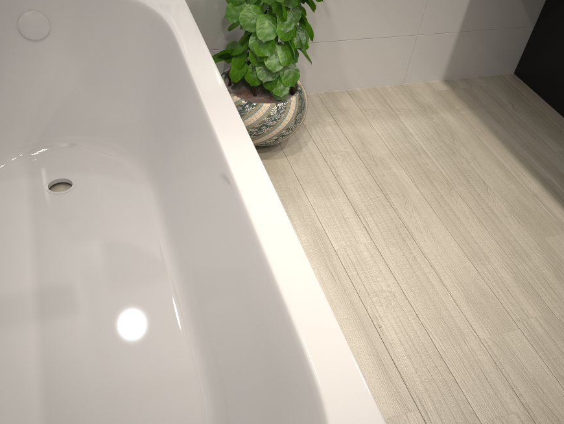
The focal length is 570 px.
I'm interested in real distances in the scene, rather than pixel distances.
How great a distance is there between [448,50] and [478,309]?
1500mm

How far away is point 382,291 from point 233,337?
0.75 m

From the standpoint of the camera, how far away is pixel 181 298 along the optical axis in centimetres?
183

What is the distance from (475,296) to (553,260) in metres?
0.41

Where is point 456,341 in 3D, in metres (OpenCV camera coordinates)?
(0.57, 0.42, 1.89)

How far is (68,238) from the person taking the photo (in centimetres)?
196

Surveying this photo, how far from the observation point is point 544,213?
94.1 inches

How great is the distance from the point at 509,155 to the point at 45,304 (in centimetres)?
206

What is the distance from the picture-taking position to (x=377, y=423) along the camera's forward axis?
0.94 meters

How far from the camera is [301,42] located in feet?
7.19

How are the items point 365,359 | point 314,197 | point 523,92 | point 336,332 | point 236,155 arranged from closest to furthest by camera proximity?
point 336,332
point 236,155
point 365,359
point 314,197
point 523,92

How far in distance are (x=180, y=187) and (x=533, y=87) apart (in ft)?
7.17

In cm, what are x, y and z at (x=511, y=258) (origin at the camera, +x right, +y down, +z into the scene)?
(87, 18, 219)

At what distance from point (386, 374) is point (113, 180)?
3.99ft

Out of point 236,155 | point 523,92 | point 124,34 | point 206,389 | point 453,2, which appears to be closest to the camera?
point 236,155

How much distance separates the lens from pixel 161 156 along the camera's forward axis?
2066 mm

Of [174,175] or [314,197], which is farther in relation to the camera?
[314,197]

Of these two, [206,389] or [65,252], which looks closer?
[206,389]

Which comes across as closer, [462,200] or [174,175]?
[174,175]

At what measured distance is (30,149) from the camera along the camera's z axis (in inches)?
88.0

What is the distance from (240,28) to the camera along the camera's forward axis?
2205mm

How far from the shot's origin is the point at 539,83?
304 cm

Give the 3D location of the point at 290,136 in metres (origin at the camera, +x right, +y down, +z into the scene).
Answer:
(0.04, -0.32, 2.41)
